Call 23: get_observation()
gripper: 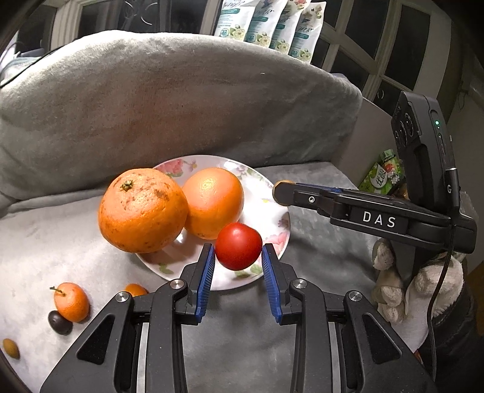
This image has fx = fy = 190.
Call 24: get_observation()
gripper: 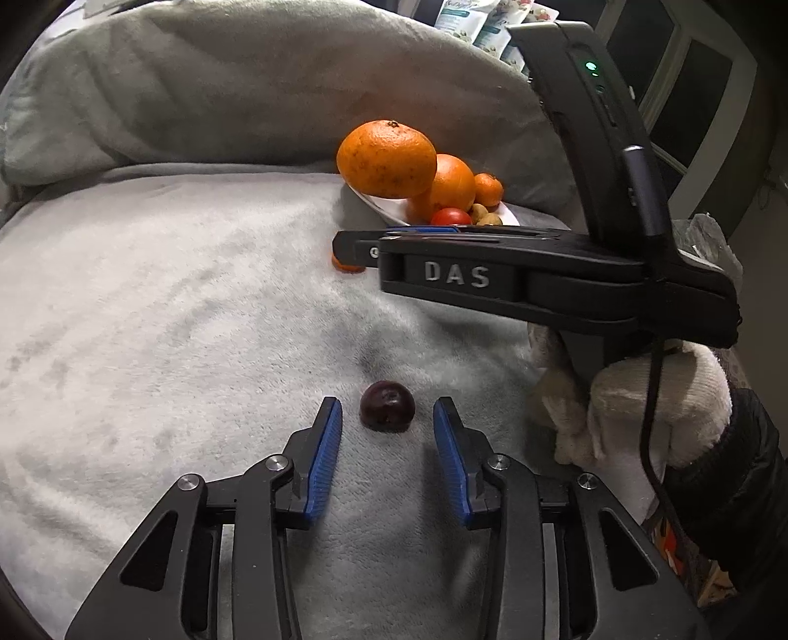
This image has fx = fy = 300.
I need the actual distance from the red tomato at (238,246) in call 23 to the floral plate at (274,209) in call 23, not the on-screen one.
0.12m
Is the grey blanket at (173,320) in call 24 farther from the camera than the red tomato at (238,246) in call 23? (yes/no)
Yes
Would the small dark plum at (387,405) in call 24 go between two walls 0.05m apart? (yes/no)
Yes
